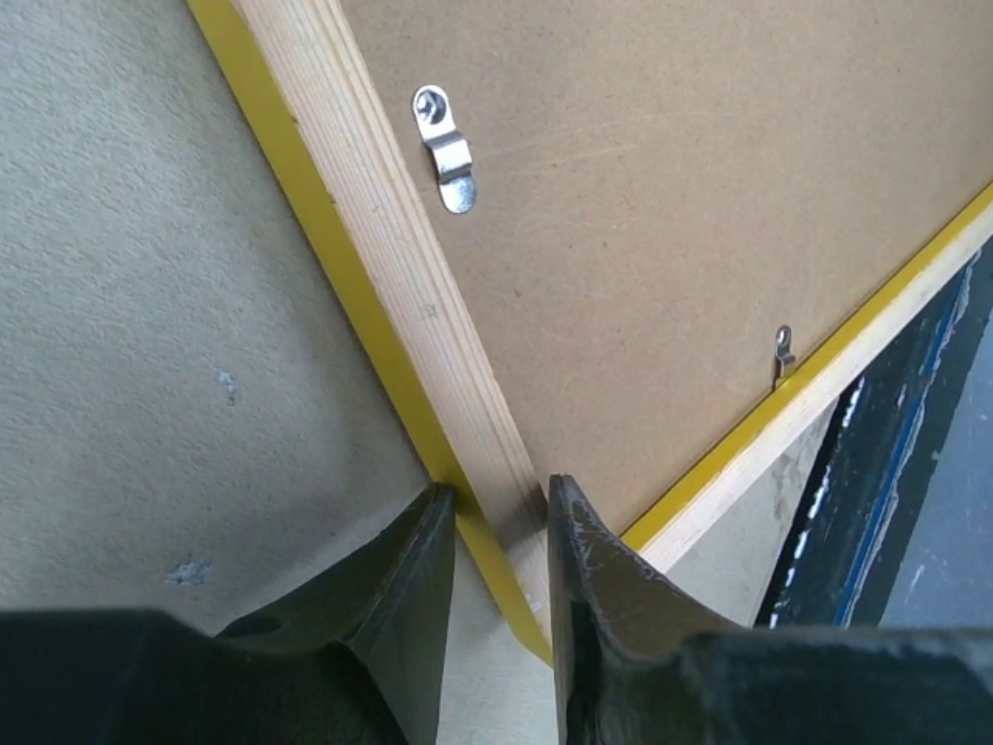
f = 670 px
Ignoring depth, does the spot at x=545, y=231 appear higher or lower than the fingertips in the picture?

higher

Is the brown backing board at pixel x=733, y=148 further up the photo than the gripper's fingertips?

yes

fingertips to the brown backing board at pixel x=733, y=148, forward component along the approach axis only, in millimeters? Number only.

93

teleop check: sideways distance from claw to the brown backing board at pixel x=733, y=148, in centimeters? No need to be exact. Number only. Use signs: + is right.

6

